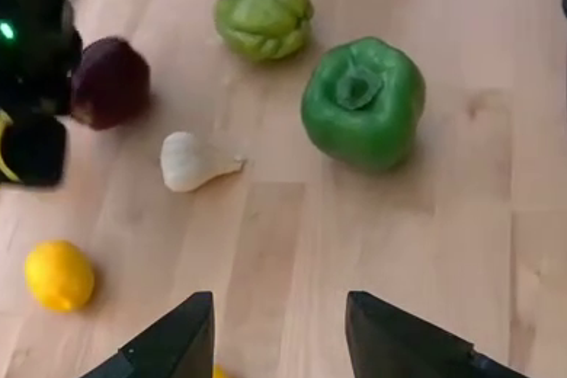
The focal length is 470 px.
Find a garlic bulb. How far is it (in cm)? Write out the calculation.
Location: (194, 166)
Opposite edges: (160, 162), (243, 162)
Size in pixels = 243 - 160 = 83 px
Physical size ≈ 6.9 cm
Distance from the camera = focal length · physical size / size in pixels = 470 · 6.9 / 83 = 39.1 cm
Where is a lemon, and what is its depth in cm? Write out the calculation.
Location: (57, 268)
Opposite edges: (47, 241), (70, 310)
Size in pixels = √((70 - 47)² + (310 - 241)²) = 73 px
Physical size ≈ 5.9 cm
Distance from the camera = focal length · physical size / size in pixels = 470 · 5.9 / 73 = 38.0 cm
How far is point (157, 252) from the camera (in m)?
0.394
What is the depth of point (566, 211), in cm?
29.5
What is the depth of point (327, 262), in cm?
33.8
